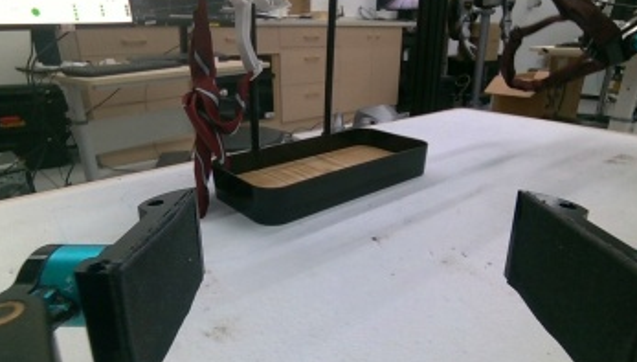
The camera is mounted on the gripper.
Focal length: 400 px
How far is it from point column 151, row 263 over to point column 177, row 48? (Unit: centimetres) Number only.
264.2

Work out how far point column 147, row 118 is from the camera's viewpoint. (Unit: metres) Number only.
1.819

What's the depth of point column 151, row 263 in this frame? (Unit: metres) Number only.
0.072

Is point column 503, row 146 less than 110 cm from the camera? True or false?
True

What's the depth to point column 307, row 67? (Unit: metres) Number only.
2.994

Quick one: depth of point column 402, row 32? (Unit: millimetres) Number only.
3406

